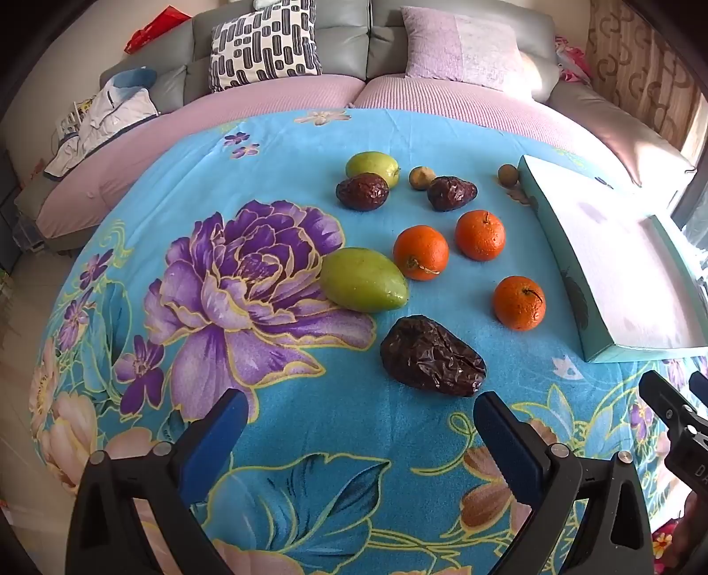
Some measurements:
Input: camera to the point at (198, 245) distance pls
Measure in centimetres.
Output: The depth is 19.4cm.
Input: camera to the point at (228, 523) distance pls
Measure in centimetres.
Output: The depth is 9.3cm.
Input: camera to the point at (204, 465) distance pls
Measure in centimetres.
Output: The depth is 6.4cm.
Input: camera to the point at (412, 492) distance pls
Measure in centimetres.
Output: The depth is 10.7cm.
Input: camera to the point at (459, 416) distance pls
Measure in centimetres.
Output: The depth is 12.7cm.
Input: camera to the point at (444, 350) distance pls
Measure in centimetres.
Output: The depth is 12.3cm.
